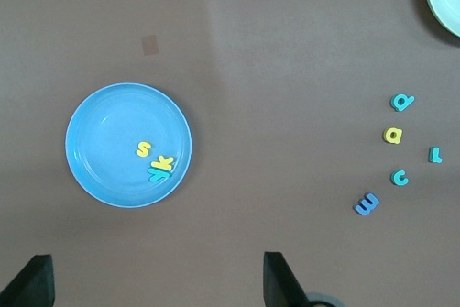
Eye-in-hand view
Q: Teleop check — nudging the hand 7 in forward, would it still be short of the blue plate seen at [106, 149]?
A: yes
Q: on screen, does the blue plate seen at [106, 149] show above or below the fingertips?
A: above
